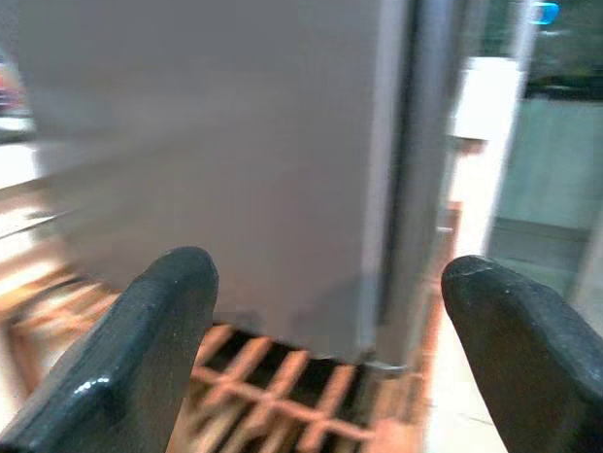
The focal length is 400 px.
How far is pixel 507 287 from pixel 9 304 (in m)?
0.53

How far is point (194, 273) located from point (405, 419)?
30.5 cm

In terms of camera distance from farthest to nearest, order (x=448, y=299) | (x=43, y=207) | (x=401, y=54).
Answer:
(x=43, y=207) → (x=401, y=54) → (x=448, y=299)

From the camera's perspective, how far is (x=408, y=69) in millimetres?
247

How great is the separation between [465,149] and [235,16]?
572 millimetres

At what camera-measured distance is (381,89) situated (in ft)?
0.84

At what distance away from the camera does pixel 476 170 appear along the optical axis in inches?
29.09

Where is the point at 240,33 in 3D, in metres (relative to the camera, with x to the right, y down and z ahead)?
(-0.044, -0.137, 0.280)

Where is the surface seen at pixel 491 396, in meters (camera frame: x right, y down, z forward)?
(0.040, 0.035, 0.082)

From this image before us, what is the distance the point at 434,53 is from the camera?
0.779ft

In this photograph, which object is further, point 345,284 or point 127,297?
point 345,284

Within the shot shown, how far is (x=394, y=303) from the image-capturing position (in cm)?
32.8

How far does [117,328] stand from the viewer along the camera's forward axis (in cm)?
6.3

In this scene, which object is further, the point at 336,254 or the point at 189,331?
the point at 336,254

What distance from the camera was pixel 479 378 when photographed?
8.8cm

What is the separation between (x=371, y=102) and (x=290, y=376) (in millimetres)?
251

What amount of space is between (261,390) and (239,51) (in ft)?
0.94

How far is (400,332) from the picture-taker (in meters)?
0.34

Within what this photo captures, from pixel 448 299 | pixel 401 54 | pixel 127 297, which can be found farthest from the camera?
pixel 401 54

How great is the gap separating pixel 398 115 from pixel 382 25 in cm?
5.5

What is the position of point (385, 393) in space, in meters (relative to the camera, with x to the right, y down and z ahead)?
(0.074, 0.147, 0.349)

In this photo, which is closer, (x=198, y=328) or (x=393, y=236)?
(x=198, y=328)

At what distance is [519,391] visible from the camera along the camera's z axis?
7.2 cm
